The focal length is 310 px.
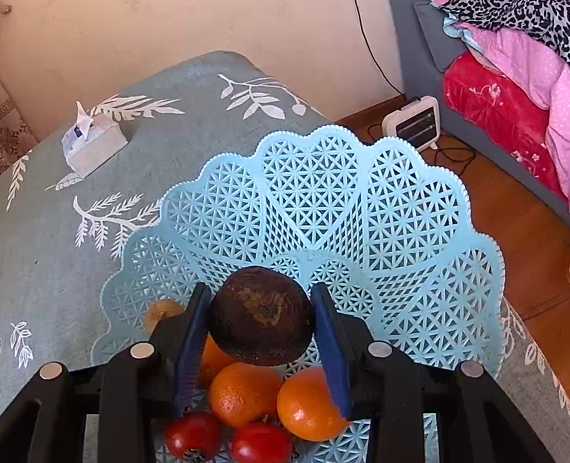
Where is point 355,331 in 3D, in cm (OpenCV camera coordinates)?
(2.2, 3.0, 8.9)

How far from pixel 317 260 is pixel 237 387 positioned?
0.320 feet

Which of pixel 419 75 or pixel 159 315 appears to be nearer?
pixel 159 315

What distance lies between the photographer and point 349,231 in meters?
0.20

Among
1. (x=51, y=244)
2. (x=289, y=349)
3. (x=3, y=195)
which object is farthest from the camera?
(x=3, y=195)

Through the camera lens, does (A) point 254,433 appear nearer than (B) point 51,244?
Yes

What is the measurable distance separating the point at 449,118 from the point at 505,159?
1.114ft

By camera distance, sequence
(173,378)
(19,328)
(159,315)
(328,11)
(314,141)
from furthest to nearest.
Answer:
1. (328,11)
2. (19,328)
3. (314,141)
4. (159,315)
5. (173,378)

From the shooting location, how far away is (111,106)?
0.52m

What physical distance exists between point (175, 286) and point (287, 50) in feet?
4.16

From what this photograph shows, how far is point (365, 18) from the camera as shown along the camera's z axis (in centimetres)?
117.6

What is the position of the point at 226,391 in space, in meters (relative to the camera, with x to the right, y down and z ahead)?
(-0.026, 0.076, 0.132)

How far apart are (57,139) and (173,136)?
0.35 meters

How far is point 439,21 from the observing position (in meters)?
0.99

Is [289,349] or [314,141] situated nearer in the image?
[289,349]

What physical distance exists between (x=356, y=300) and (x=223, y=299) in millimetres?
91

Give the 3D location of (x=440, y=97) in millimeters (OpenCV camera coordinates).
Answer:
(749, -613, 1249)

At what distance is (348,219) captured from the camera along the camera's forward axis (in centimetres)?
19.6

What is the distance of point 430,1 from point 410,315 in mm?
1507

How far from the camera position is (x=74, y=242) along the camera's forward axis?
302 millimetres

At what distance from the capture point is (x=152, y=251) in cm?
20.2

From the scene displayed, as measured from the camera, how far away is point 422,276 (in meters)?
0.15

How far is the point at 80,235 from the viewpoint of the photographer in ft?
1.01
